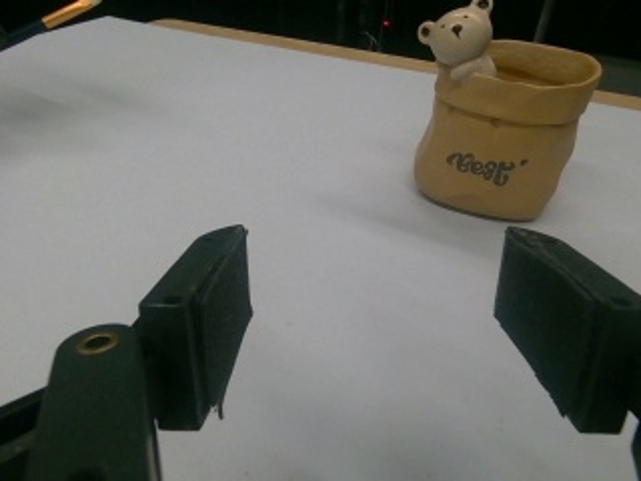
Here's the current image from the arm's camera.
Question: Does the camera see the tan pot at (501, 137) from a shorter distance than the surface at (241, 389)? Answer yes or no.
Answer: No.

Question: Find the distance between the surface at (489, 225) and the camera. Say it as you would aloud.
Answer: Nine inches.

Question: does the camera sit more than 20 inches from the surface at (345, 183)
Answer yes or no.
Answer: No.

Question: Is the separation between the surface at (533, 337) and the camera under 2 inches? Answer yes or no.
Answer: No.

